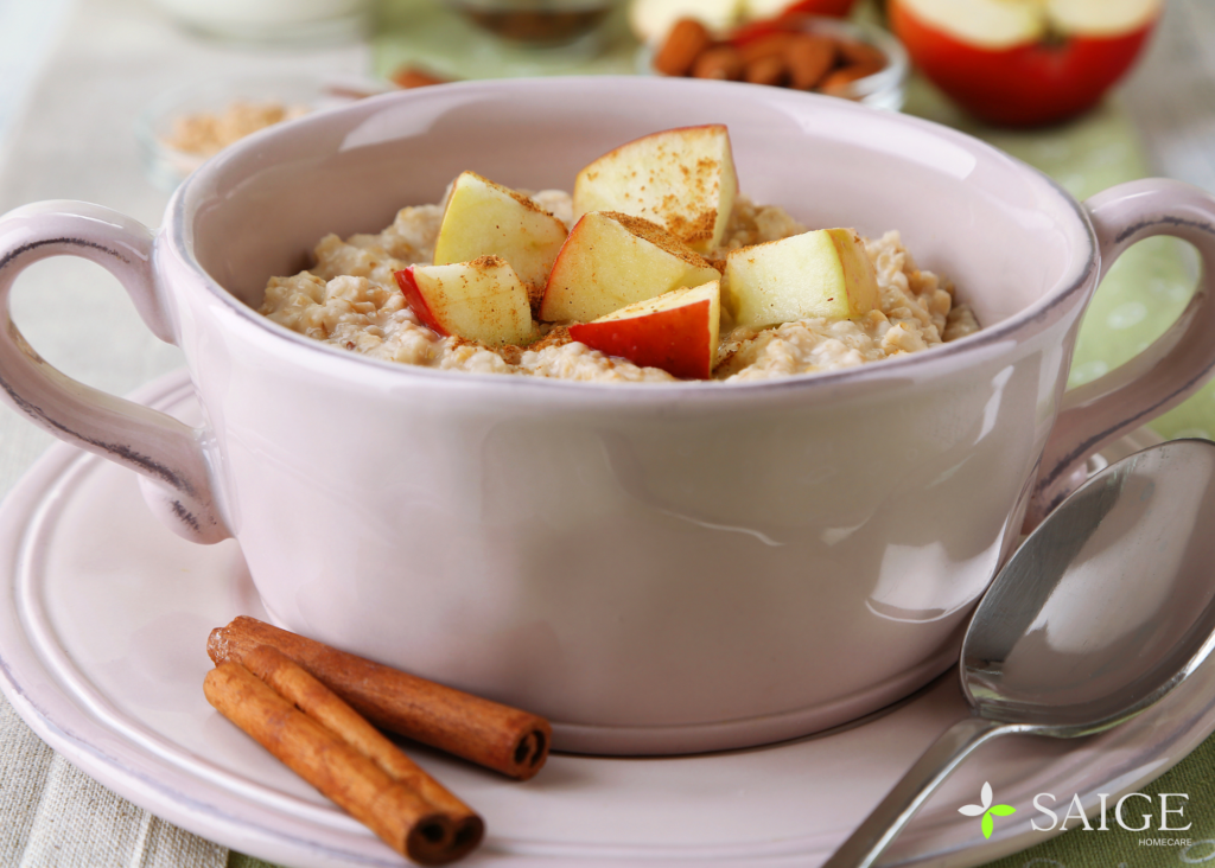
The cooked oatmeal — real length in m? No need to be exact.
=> 0.11 m
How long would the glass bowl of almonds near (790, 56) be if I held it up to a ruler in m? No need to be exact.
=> 0.07 m
